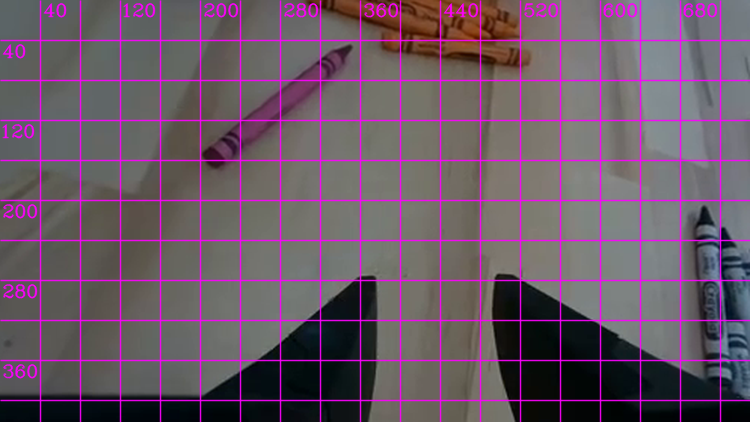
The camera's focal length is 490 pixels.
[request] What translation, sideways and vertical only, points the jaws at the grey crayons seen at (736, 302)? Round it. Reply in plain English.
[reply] 6 inches right and 3 inches down, roughly.
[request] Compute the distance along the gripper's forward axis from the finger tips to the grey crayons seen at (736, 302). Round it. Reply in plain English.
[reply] About 4 inches along the axis.
